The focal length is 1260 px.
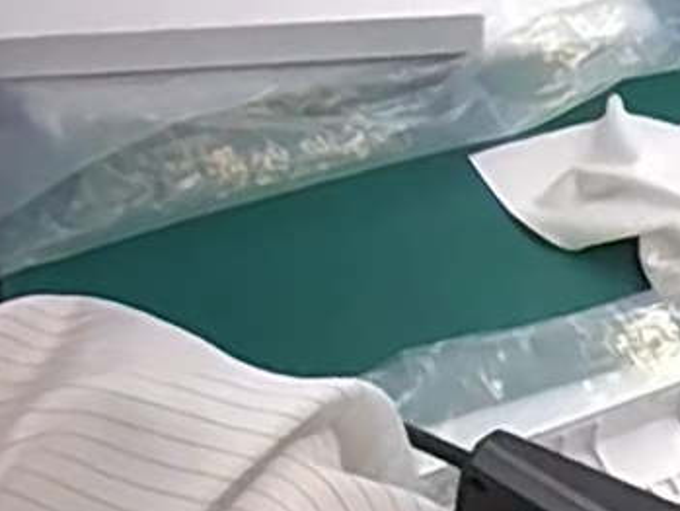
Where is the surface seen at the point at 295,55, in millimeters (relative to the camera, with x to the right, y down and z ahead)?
(-17, -77, 483)

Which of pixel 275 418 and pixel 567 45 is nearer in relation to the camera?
pixel 275 418

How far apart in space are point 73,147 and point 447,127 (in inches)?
5.23

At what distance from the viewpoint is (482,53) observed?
0.48m

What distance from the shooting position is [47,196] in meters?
0.45

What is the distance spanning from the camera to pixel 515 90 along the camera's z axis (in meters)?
0.48

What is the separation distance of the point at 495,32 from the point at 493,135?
4.4 centimetres

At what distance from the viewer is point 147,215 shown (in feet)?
1.47

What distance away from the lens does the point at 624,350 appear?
39.4 cm

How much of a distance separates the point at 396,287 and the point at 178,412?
0.21 metres

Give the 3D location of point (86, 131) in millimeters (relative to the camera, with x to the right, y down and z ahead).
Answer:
(-89, -44, 455)

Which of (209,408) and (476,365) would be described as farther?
(476,365)

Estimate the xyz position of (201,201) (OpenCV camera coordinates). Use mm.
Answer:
(-49, -20, 460)

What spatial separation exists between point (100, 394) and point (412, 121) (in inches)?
9.11

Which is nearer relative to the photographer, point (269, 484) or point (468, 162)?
point (269, 484)

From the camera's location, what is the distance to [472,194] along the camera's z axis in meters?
0.47

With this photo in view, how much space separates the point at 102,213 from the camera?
0.46 metres

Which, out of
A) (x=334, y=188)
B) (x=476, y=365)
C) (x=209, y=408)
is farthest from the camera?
(x=334, y=188)

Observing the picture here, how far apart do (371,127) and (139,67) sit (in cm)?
9.0

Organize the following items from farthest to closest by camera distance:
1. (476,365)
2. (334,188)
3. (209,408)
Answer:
1. (334,188)
2. (476,365)
3. (209,408)

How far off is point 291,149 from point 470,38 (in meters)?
0.08

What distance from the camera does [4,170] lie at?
1.475 ft

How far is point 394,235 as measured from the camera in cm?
47.0
